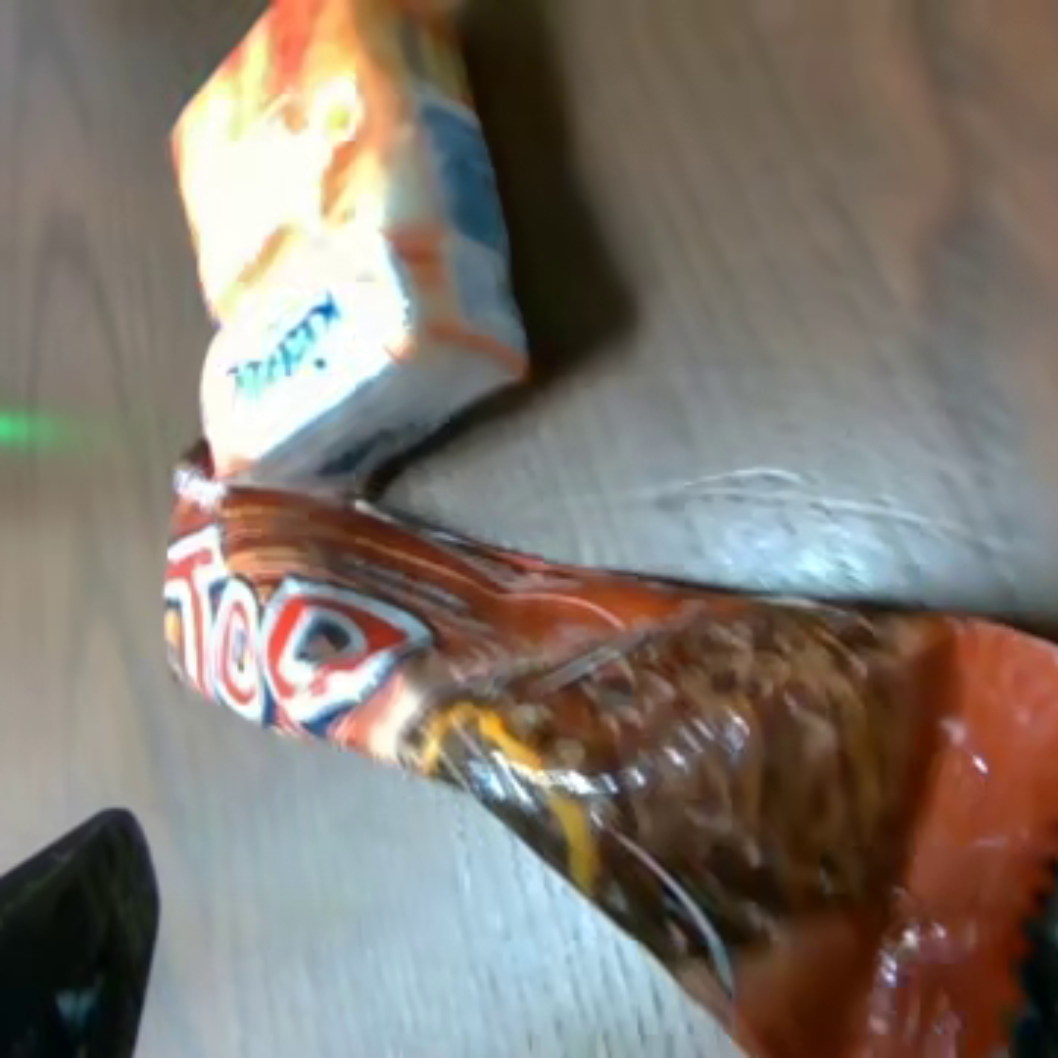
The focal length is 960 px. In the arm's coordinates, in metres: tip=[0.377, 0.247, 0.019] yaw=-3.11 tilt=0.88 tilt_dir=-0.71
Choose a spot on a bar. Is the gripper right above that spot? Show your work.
Bar: pixel (706, 750)
Spot straight below the gripper: (535, 874)
Offset right in the image ~ 0.017 m
Offset up in the image ~ 0.013 m
Image right, in the arm's axes = (cos(yaw), sin(yaw)) = (cos(-3.11), sin(-3.11)) = (-1.000, -0.032)
Image up, in the arm's axes = (-sin(yaw), cos(yaw)) = (0.032, -1.000)
Move = offset right * image right + offset up * image up = 0.017 * (-1.000, -0.032) + 0.013 * (0.032, -1.000) = (-0.017, -0.014) m
Goal = tip + move = (0.377, 0.247) + (-0.017, -0.014) = (0.360, 0.233) m
Distance to move = sqrt((-0.017)**2 + (-0.014)**2) = 0.022 m
Lined up (within 0.02 m)? 0.022 >= 0.02, so no
